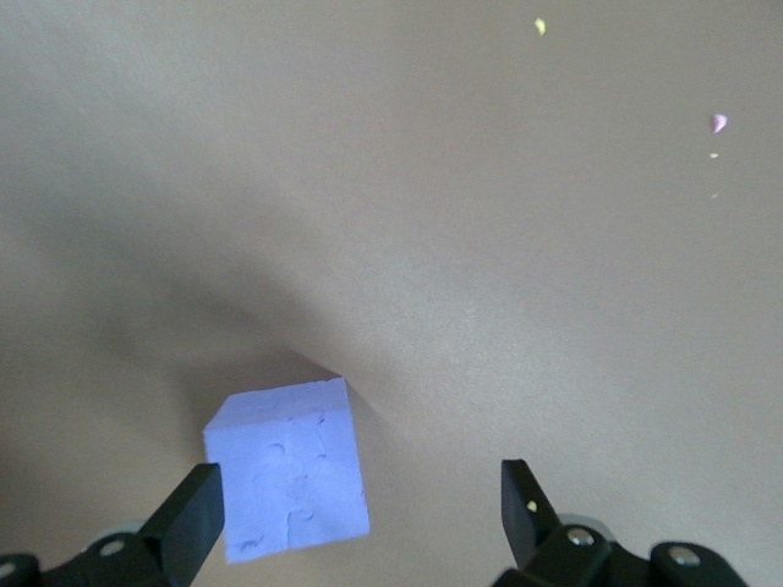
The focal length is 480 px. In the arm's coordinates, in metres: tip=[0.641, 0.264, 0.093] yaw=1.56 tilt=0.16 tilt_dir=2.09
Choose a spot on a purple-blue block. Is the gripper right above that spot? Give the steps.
Purple-blue block: at (282, 443)
Spot straight below the gripper: (354, 427)
Gap right in the picture ≈ -0.031 m
Gap up in the picture ≈ -0.006 m
Picture right, in the arm's axes = (cos(yaw), sin(yaw)) = (cos(1.56), sin(1.56)) = (0.011, 1.000)
Picture up, in the arm's axes = (-sin(yaw), cos(yaw)) = (-1.000, 0.011)
Move = gap right * picture right + gap up * picture up = -0.031 * (0.011, 1.000) + (-0.006) * (-1.000, 0.011) = (0.006, -0.031) m
Goal = tip + move = (0.641, 0.264) + (0.006, -0.031) = (0.647, 0.233) m
Length of the move = sqrt(0.006^2 + (-0.031)^2) = 0.032 m
Lined up (within 0.02 m)? 0.032 >= 0.02, so no
